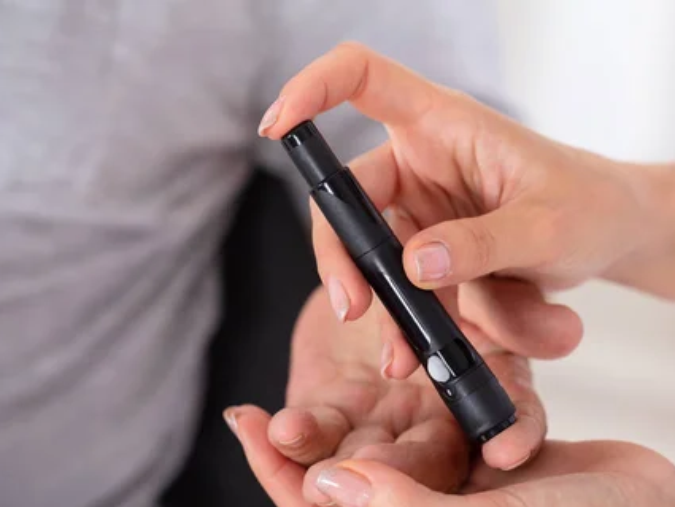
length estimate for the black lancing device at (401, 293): 0.110m
